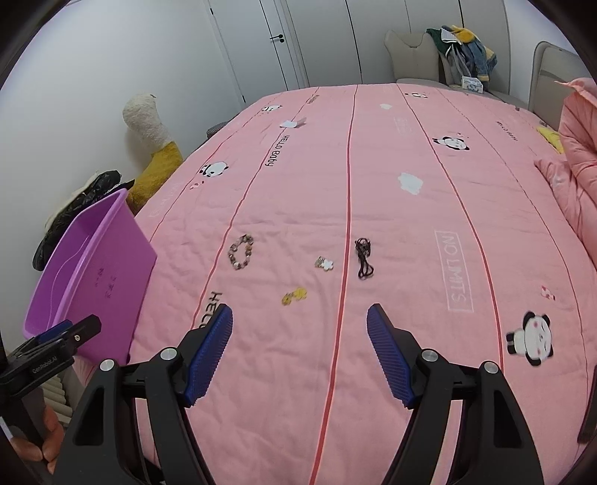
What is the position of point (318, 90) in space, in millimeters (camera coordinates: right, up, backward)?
(112, 981, -1109)

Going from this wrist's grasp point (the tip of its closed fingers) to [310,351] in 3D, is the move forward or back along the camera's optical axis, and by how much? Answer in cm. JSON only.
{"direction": "forward", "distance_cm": 15.9}

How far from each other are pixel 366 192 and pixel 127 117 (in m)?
1.74

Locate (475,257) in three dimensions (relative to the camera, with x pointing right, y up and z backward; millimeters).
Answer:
(300, -6, -307)

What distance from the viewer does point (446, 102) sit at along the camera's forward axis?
2.498 feet

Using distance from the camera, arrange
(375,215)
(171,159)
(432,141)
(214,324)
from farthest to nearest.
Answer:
1. (171,159)
2. (432,141)
3. (375,215)
4. (214,324)

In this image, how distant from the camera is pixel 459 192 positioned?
405 millimetres

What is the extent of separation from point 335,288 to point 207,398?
0.843 ft

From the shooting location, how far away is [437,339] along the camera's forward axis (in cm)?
25.3

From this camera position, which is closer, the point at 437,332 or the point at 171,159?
the point at 437,332

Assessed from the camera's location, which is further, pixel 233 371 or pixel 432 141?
pixel 432 141

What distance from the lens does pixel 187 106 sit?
6.109 feet

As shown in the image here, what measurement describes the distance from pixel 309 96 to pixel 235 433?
4.537 feet

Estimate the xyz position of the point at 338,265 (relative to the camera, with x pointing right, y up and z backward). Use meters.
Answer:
(0.062, -0.018, -0.365)

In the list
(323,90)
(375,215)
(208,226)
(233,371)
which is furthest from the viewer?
(323,90)

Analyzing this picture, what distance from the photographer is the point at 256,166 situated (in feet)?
2.05

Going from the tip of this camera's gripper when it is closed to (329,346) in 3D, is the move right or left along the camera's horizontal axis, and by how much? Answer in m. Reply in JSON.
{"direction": "right", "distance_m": 0.038}

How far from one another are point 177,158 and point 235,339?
1.71 meters

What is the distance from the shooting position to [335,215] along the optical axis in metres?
0.44

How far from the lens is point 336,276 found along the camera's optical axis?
13.89 inches

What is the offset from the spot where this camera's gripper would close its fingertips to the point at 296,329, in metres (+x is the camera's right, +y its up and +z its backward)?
(-0.007, -0.070, -0.184)

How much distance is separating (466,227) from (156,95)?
2.48 meters

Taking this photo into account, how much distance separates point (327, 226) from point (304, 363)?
24.8cm

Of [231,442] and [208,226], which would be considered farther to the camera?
[208,226]

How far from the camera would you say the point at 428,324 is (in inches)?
10.60

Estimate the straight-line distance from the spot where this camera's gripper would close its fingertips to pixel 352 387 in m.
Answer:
0.19

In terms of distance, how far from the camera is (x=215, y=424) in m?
0.24
